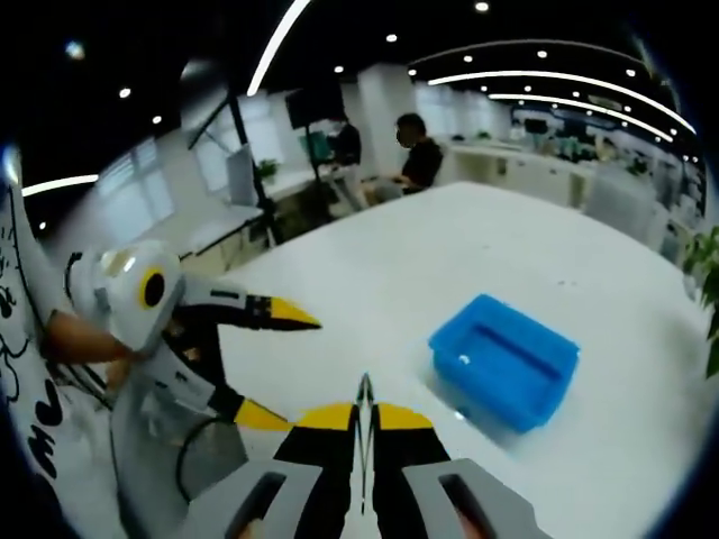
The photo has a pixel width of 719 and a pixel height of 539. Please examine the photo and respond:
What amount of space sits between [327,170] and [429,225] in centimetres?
186.0

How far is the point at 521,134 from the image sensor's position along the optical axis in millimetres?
3317

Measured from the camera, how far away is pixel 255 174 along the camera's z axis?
77.0 centimetres

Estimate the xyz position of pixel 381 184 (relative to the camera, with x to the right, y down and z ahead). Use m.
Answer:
(0.173, -0.977, 2.116)

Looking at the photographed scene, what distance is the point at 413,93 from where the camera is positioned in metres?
2.89

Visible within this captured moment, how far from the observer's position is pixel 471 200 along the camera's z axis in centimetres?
78.8

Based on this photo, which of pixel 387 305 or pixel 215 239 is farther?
pixel 215 239

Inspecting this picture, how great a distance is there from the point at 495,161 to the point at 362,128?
2510 mm

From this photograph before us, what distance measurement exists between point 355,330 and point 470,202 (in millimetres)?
681

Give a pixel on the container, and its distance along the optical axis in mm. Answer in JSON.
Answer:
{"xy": [504, 358], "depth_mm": 270}

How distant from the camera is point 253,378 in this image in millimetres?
322

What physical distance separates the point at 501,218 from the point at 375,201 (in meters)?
1.77

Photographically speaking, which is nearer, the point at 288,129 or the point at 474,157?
the point at 474,157

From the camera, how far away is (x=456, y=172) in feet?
9.56

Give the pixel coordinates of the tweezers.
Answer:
(363, 395)

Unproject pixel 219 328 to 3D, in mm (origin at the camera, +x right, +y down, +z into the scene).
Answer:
(-309, 90, 438)

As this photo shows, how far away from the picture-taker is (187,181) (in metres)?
2.98

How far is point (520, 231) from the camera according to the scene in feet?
1.78
